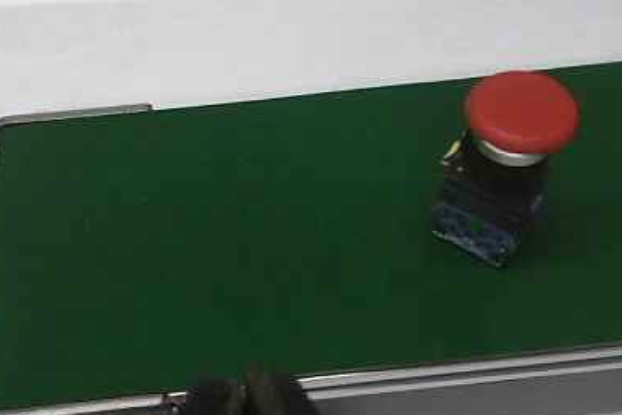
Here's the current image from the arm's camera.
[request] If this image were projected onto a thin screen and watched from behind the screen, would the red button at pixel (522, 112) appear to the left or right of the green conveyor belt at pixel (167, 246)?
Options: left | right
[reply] left
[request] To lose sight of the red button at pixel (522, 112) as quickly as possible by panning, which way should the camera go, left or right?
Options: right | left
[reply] left
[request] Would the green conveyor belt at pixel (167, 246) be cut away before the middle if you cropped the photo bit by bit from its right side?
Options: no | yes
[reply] no
